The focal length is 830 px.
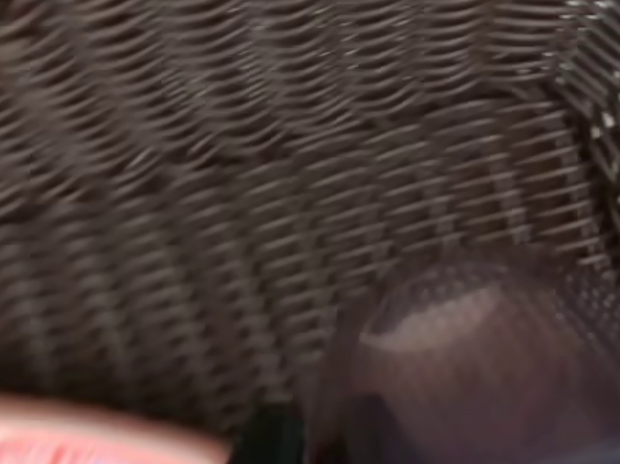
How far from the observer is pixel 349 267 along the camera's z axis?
0.28 meters

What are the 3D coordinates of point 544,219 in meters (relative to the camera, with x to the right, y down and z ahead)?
(0.077, -0.004, 0.277)

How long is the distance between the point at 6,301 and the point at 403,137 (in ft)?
0.47

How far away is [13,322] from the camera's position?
0.27 m

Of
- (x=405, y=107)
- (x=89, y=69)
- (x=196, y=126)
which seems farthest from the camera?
(x=405, y=107)

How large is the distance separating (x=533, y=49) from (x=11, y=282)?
18.4cm

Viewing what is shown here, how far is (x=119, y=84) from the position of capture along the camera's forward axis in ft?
0.74

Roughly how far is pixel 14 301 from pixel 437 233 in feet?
0.46

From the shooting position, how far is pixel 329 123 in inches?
10.88

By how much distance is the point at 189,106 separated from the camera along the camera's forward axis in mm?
246

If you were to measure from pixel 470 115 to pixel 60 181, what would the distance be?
137 mm

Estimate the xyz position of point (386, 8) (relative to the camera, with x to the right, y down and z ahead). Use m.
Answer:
(0.021, -0.062, 0.231)

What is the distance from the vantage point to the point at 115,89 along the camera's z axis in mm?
229

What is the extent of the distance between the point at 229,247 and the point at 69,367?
64 millimetres

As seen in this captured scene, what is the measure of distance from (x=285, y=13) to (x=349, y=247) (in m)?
0.09

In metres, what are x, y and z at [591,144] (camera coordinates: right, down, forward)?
(0.093, -0.029, 0.275)

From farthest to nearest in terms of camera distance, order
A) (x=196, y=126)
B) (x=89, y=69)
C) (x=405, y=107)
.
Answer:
(x=405, y=107) → (x=196, y=126) → (x=89, y=69)

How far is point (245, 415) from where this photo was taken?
0.27m

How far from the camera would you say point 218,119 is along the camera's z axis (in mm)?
257

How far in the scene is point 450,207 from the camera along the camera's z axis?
278 millimetres

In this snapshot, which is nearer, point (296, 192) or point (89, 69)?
point (89, 69)

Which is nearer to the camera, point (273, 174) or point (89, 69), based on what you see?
point (89, 69)
